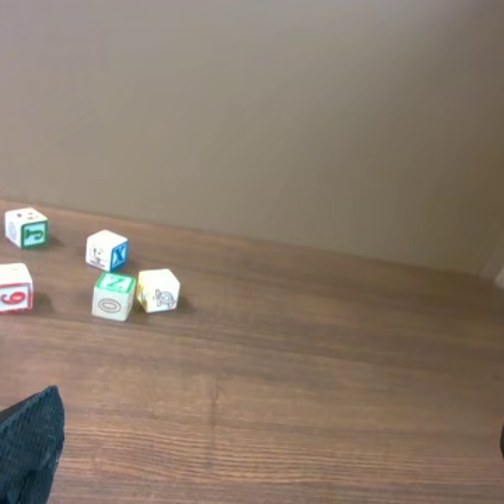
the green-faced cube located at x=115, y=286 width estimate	0.032 metres.
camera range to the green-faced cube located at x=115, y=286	0.403 metres.
